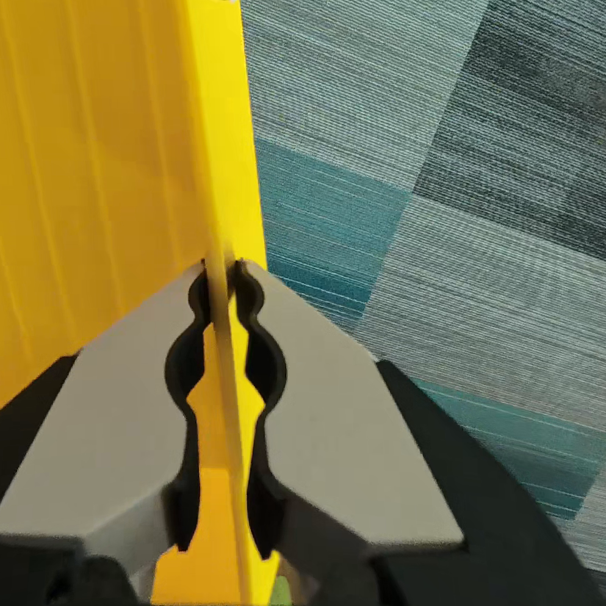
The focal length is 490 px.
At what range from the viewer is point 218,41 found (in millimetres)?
144

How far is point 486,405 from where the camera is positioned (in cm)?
152.1

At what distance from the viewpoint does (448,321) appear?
1.42 metres

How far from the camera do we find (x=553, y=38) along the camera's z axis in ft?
4.23

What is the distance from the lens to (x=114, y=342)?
94 millimetres

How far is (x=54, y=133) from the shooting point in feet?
0.71

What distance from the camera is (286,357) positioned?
96 millimetres

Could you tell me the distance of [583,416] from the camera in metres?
1.61

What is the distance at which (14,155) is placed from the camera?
22.3 cm
